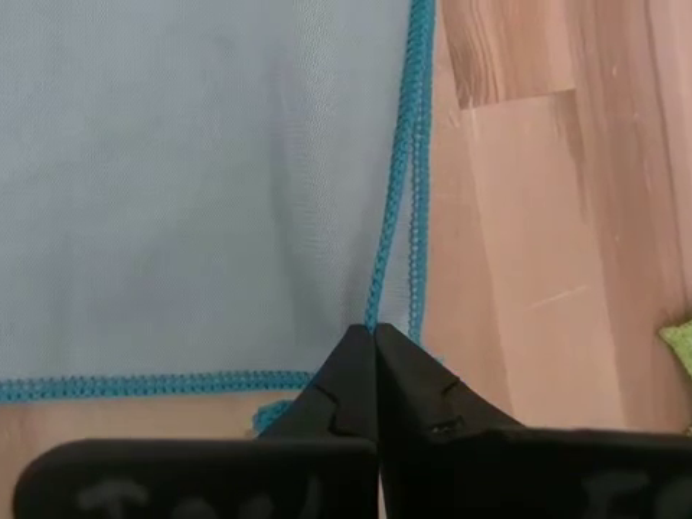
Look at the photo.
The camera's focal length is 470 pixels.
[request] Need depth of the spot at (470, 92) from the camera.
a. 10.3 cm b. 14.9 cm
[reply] b
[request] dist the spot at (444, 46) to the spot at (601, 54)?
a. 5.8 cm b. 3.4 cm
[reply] a
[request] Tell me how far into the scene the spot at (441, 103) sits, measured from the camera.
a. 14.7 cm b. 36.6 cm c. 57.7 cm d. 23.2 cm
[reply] a
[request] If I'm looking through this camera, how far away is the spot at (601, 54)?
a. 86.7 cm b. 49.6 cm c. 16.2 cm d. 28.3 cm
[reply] c
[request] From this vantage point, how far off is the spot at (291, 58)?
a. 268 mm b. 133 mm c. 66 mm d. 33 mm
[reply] b
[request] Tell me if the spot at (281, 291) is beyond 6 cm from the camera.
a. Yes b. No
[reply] a
